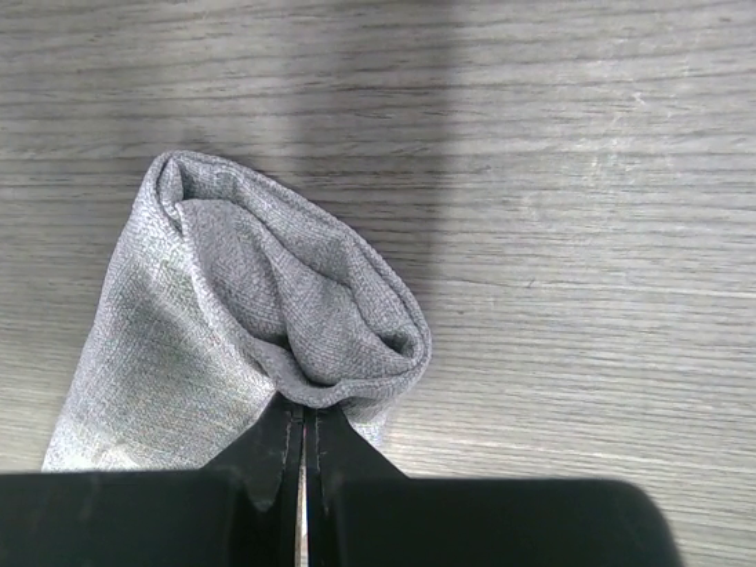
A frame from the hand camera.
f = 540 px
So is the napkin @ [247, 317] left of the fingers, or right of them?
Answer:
left
